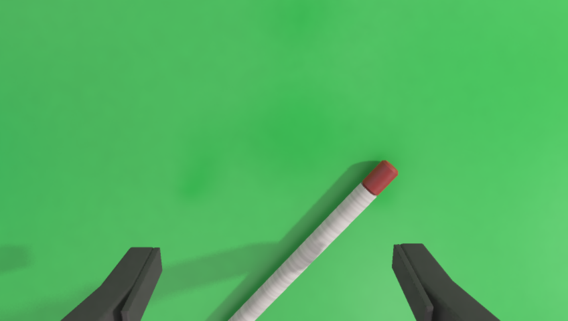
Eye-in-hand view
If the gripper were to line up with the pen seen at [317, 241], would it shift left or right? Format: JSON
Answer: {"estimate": "right"}
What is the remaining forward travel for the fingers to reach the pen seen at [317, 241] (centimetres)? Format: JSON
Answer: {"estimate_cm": 2.1}
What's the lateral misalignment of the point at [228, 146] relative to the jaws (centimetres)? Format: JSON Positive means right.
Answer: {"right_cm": -2.0}
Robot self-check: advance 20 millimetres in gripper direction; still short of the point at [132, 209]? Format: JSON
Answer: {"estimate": true}
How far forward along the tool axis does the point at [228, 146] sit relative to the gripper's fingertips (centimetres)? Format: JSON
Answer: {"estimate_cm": 3.2}
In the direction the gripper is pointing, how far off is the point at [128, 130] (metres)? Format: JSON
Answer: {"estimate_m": 0.034}
